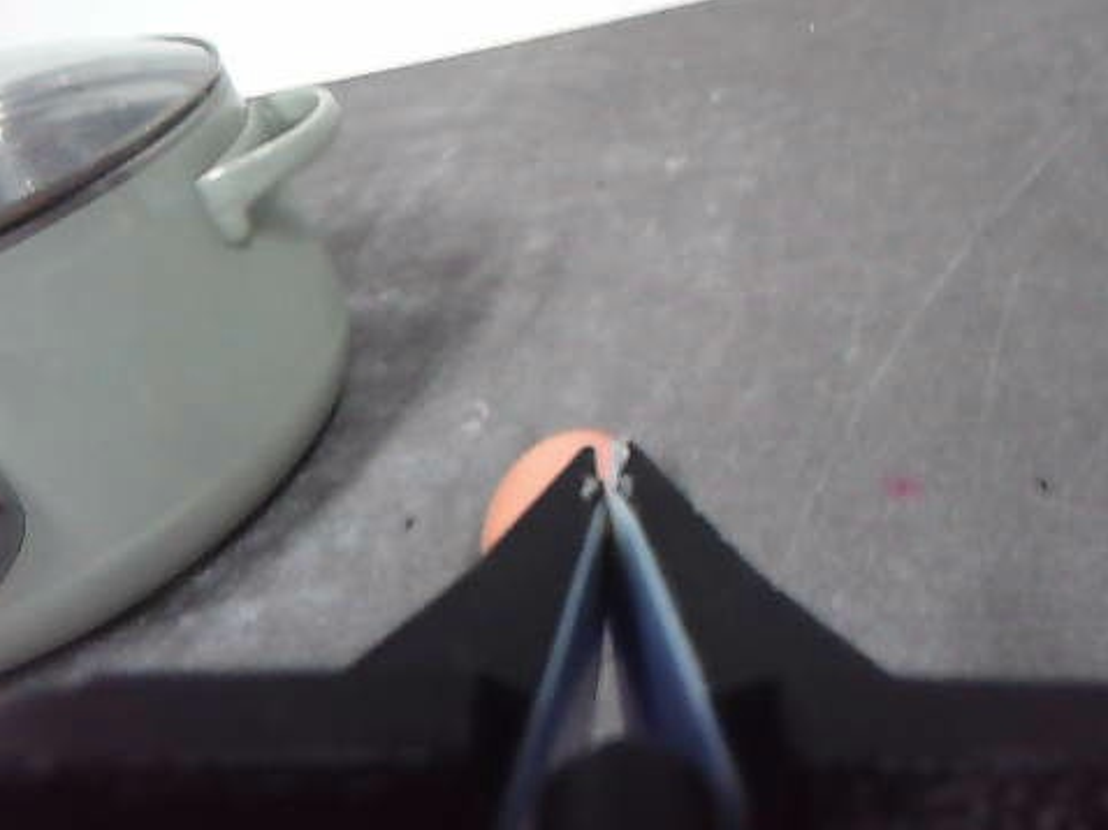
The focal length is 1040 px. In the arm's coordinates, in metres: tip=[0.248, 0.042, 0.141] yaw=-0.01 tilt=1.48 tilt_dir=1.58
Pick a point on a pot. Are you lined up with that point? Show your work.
Pot: pixel (98, 321)
Where the gripper would land if lowered vertically: below the image
Error right in the image: about -0.156 m
Error up in the image: about 0.154 m
Image right, in the arm's axes = (cos(yaw), sin(yaw)) = (cos(-0.01), sin(-0.01)) = (1.000, -0.010)
Image up, in the arm's axes = (-sin(yaw), cos(yaw)) = (0.010, 1.000)
Move = error right * image right + error up * image up = -0.156 * (1.000, -0.010) + 0.154 * (0.010, 1.000) = (-0.154, 0.156) m
Goal = tip + move = (0.248, 0.042) + (-0.154, 0.156) = (0.094, 0.198) m
Length of the move = sqrt((-0.154)^2 + 0.156^2) = 0.219 m
Lined up (within 0.02 m)? 0.219 >= 0.02, so no
